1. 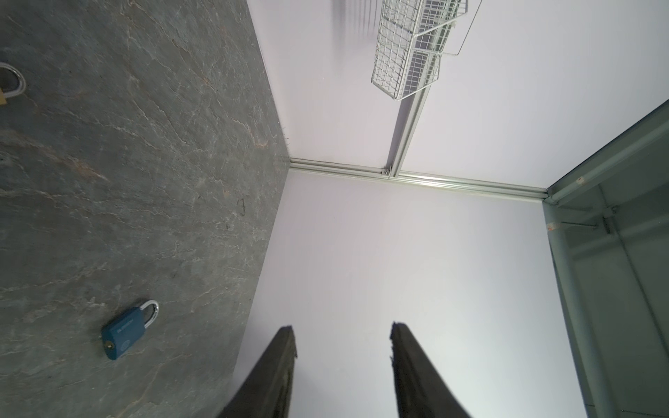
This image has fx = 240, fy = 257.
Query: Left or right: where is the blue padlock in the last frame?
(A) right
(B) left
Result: B
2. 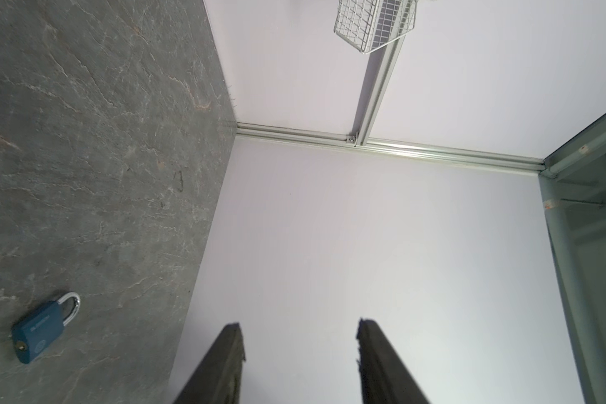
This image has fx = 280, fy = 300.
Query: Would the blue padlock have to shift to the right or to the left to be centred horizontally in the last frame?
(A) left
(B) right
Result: B
